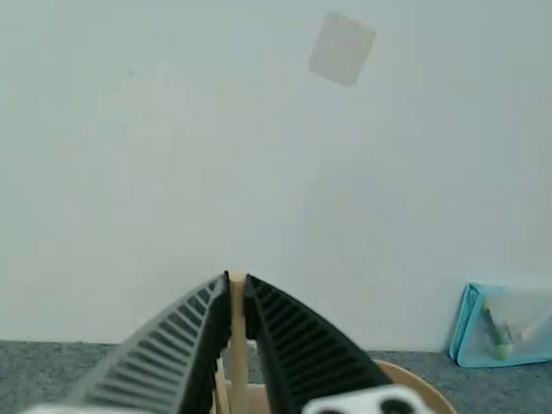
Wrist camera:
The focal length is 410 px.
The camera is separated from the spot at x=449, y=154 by 45.9 centimetres.
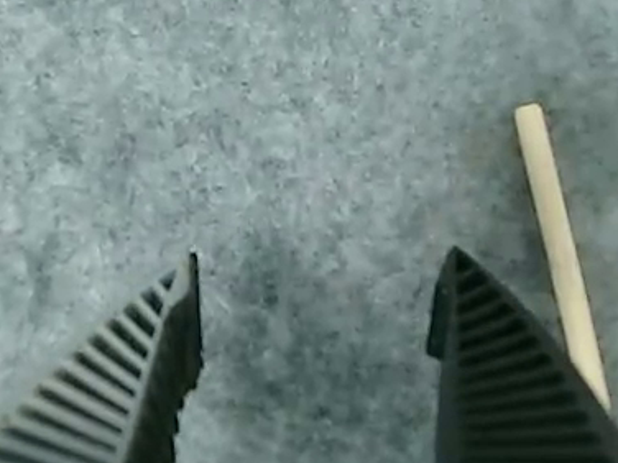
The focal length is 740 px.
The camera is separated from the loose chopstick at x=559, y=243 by 16.3 centimetres.
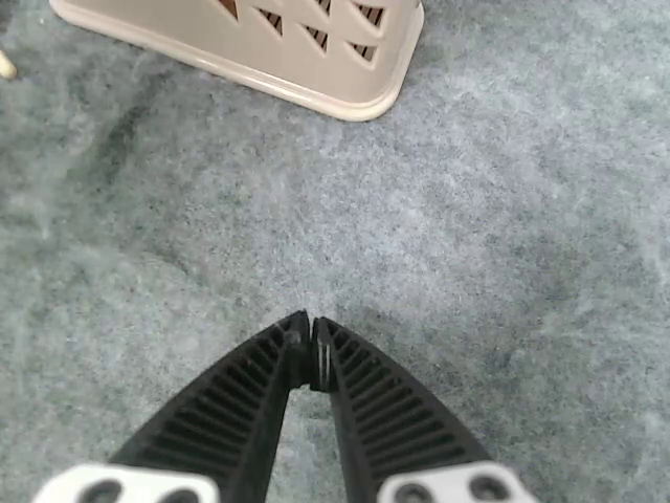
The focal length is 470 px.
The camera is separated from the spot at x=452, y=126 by 18.7 centimetres.
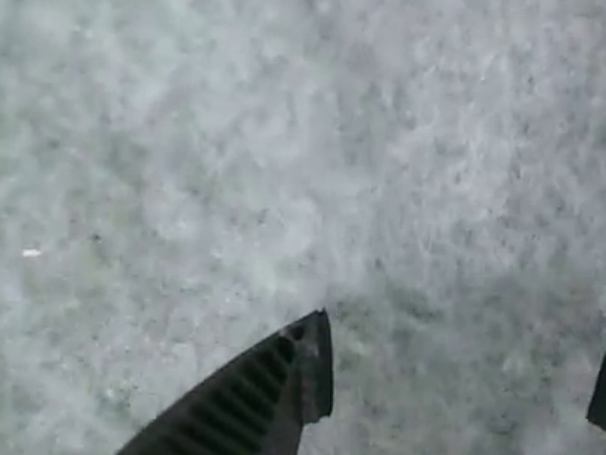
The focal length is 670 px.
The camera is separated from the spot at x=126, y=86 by 13.1 centimetres.
